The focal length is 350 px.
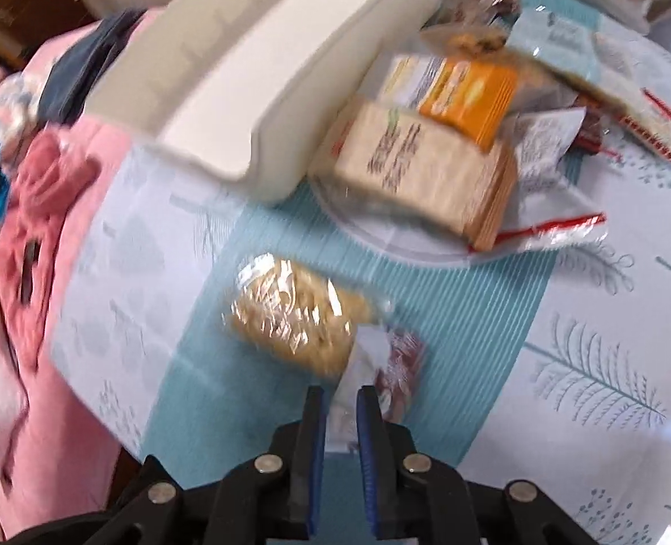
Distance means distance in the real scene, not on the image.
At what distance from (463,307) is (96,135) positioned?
31.02 inches

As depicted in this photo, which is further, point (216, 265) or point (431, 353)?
point (216, 265)

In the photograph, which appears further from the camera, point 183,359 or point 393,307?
point 183,359

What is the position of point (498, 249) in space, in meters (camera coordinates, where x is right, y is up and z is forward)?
(0.103, 0.016, 0.202)

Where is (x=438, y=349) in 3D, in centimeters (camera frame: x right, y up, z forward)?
(6.7, -4.9, 21.3)

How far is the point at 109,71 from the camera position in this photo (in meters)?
0.26

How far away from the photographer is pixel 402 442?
0.09 metres

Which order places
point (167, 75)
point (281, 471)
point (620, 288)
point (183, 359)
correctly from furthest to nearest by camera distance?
1. point (167, 75)
2. point (183, 359)
3. point (620, 288)
4. point (281, 471)

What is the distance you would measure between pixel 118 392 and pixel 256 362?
15.8 centimetres

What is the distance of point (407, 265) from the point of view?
23.0cm

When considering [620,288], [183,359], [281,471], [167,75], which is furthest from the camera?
[167,75]

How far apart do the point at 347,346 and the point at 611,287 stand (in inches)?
7.66

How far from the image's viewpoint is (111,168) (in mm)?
529

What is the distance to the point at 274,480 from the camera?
69 mm

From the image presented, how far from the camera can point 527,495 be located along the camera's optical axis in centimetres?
5.7

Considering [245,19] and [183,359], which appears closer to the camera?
[183,359]

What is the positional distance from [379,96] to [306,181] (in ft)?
0.29

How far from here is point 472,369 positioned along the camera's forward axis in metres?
0.20

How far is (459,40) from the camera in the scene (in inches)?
8.08

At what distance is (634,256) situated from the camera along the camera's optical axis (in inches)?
7.45

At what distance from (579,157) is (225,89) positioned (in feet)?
1.09

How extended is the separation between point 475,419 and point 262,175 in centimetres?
20.7

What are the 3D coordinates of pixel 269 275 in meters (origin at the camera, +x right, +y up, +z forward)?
(-0.043, -0.002, 0.225)
